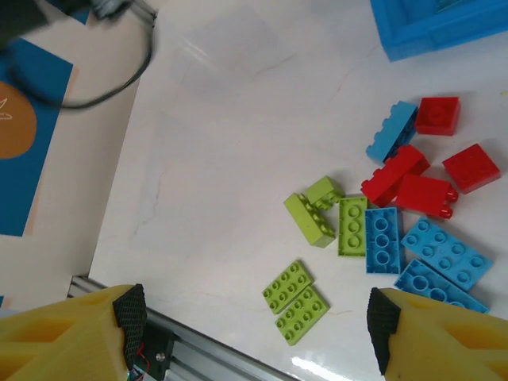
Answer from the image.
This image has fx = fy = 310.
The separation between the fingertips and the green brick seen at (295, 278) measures 28.0 centimeters.
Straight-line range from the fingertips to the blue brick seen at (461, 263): 23.8 centimeters.
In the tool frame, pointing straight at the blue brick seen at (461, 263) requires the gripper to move down.
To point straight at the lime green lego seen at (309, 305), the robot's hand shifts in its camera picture down.
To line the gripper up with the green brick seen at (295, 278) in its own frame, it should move 4.7 centimeters to the right and 18.1 centimeters down.
